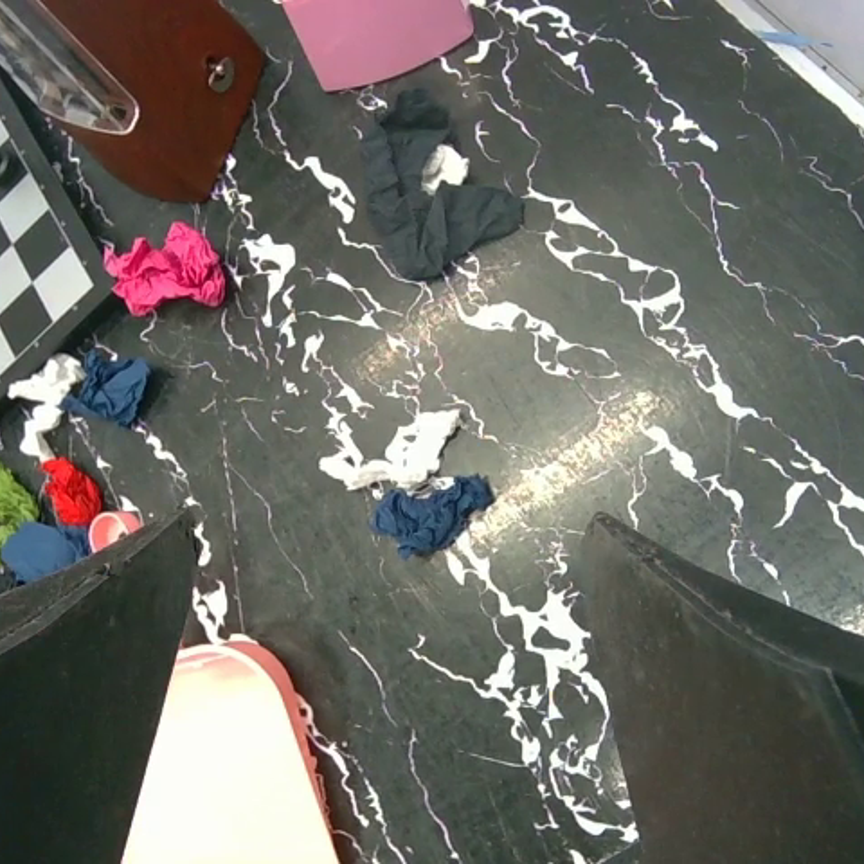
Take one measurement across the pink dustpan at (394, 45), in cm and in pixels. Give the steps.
True size ≈ 8.4 cm
Edges: (303, 45), (456, 45)
Size in the image = 456 - 303 = 153 px
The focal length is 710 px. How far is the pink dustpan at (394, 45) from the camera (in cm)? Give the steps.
Depth = focal length · true size / size in the image = 710 · 8.4 / 153 = 39.0 cm
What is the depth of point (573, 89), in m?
0.362
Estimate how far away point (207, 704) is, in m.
0.382
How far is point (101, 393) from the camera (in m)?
0.418
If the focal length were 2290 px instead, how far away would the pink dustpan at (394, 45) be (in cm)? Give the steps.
Depth = focal length · true size / size in the image = 2290 · 8.4 / 153 = 125.7 cm
